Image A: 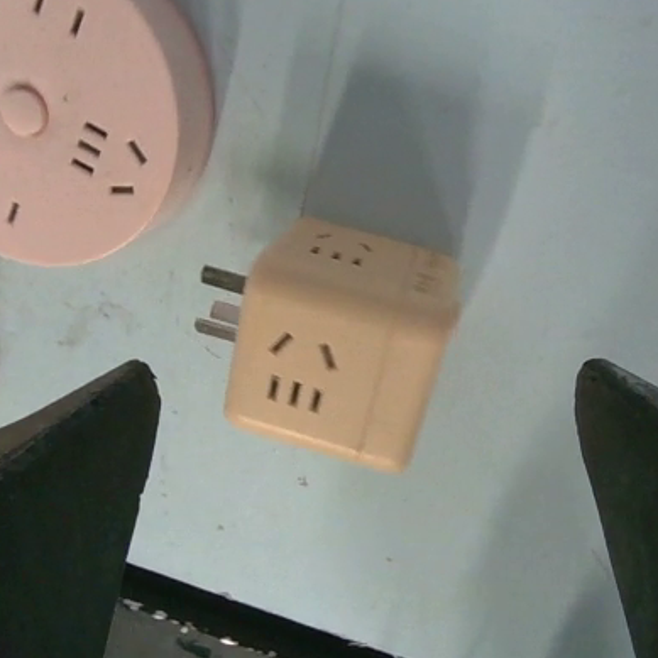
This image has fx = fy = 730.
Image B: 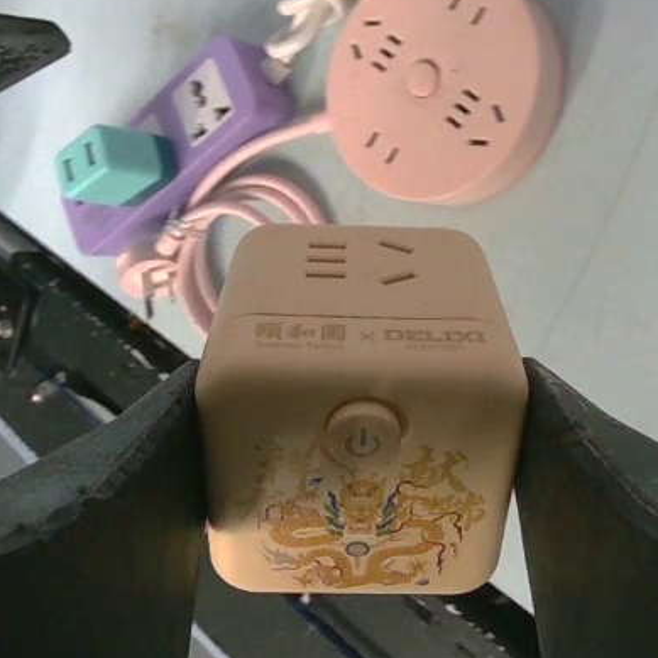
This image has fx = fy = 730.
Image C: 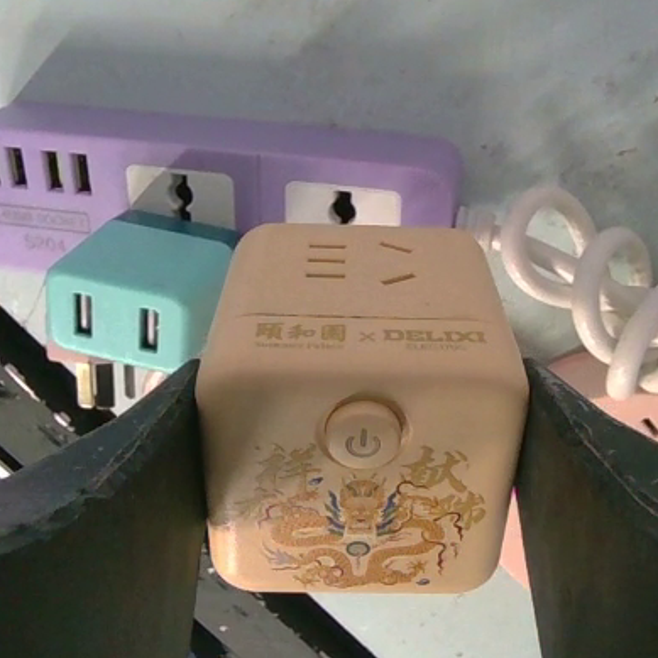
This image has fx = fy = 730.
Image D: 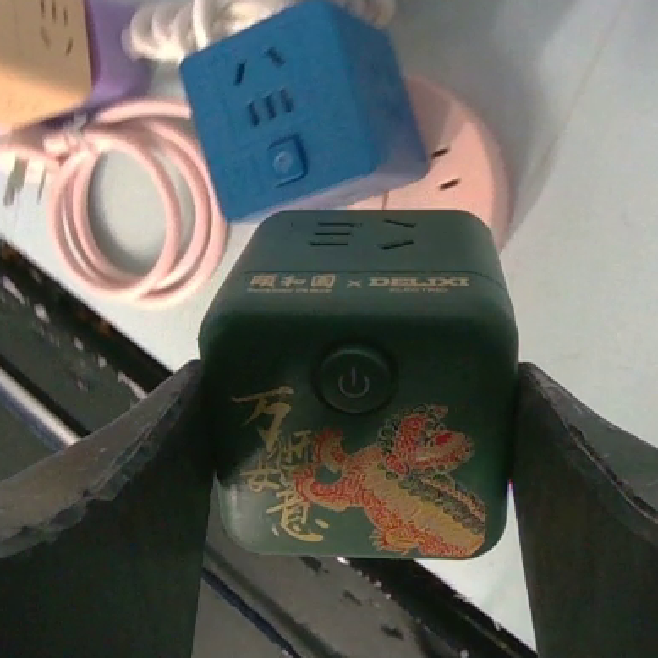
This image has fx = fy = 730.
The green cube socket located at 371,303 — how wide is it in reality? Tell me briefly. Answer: About 5.4 cm across.
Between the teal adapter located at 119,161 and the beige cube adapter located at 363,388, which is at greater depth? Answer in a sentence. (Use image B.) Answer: My answer is the teal adapter.
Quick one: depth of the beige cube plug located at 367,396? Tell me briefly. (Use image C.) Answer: Estimated at 11.8 cm.
